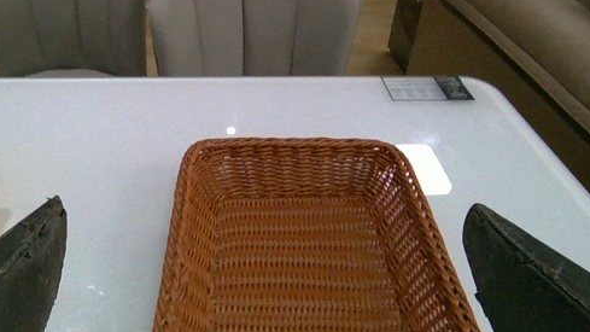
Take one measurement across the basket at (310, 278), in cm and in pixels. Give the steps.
Actual size ≈ 24.7 cm
Edges: (165, 264), (452, 265)
Apparent size = √((452 − 165)² + (265 − 264)²) = 287 px
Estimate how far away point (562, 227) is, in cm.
54.8
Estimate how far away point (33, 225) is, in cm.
8.7
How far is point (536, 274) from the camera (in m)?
0.078
